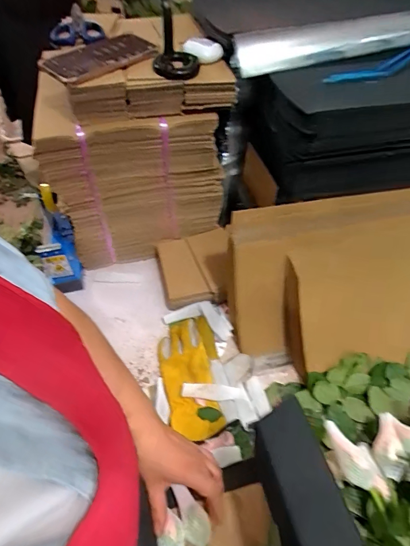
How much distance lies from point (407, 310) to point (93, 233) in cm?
56.4

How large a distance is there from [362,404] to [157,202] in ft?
1.60

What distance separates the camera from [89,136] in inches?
21.45

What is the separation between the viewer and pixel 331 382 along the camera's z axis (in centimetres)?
56.3

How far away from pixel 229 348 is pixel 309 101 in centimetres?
40.5

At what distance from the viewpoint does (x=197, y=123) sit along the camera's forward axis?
56.7 cm

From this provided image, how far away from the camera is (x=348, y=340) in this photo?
581 millimetres

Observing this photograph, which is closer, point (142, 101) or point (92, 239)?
point (142, 101)

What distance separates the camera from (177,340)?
617 mm

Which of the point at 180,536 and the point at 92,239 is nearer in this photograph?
the point at 180,536

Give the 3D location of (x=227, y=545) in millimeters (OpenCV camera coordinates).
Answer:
(27, 329, 431)

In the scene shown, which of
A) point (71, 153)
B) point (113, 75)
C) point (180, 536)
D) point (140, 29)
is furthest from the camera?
point (140, 29)

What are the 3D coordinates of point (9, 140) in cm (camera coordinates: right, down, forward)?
(-110.2, -74.6, 201.6)

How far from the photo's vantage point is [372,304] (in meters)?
0.57

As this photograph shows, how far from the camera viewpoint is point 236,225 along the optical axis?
530 mm

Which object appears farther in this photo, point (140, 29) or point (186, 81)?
point (140, 29)

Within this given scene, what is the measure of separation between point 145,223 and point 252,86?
309 millimetres

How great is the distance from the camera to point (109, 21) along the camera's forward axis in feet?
2.09

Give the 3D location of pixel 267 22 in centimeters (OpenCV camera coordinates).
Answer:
(10.4, -41.8, 59.7)

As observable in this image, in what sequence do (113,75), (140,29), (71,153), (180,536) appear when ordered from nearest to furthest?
(180,536), (113,75), (71,153), (140,29)

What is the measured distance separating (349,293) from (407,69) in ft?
1.18

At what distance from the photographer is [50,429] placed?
0.21 metres

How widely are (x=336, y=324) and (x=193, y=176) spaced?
0.35 metres
